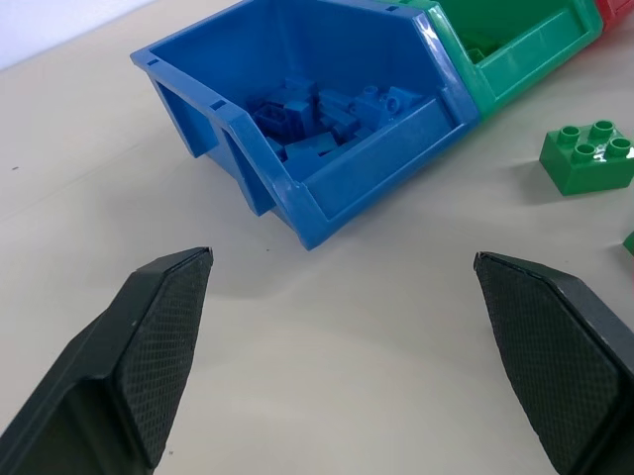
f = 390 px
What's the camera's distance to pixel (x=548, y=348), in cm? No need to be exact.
Around 7 centimetres.
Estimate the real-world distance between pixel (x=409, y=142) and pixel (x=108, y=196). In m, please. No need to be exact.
That's roughly 0.22 metres.
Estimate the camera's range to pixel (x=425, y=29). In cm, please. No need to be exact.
Roughly 20 centimetres.
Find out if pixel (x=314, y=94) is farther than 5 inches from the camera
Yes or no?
Yes.
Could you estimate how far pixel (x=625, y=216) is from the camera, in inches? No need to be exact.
Estimated at 7 inches.
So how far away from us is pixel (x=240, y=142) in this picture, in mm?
It's about 163 millimetres away.
